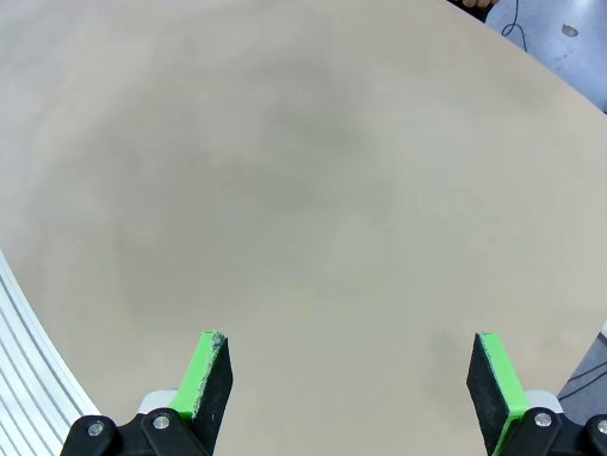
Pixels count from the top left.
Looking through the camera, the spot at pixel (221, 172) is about 42cm away.
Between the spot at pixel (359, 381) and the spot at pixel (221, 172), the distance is 24cm.
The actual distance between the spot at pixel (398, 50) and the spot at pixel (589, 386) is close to 122cm.
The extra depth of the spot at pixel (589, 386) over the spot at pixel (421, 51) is 62cm.
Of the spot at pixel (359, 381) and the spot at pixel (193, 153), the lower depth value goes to the spot at pixel (359, 381).
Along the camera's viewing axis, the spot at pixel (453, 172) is 40cm out.
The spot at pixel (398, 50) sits 45cm from the camera.
